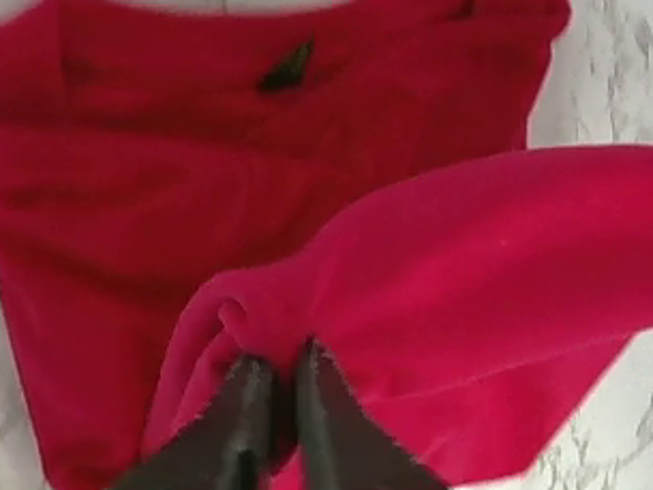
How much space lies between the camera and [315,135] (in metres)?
0.282

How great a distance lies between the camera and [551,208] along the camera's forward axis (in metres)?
0.191

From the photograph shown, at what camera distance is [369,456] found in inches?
3.56

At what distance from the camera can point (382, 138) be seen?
289mm

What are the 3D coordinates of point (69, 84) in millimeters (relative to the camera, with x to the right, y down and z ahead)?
(-76, -47, 244)

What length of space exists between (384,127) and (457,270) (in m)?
0.123

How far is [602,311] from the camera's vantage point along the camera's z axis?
19.9cm

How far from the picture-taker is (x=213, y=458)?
3.50 inches

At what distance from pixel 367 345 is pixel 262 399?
2.08 inches

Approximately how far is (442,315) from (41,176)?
5.01 inches

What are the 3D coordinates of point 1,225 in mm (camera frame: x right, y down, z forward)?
(-94, -6, 238)

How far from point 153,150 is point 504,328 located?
4.92 inches

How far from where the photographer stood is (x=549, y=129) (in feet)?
1.107

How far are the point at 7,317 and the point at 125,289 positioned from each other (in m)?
0.038

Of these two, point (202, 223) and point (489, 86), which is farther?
point (489, 86)

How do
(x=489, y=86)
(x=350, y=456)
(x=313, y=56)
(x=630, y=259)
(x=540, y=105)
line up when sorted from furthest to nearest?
(x=540, y=105) → (x=489, y=86) → (x=313, y=56) → (x=630, y=259) → (x=350, y=456)

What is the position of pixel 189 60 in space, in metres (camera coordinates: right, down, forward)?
(-0.043, -0.058, 0.261)

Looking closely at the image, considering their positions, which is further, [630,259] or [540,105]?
[540,105]

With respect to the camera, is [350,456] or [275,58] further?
[275,58]

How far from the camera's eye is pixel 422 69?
289 mm

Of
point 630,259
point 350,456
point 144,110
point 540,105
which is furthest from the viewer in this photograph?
point 540,105

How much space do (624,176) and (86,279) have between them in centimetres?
15.5

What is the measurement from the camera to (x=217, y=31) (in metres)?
0.263
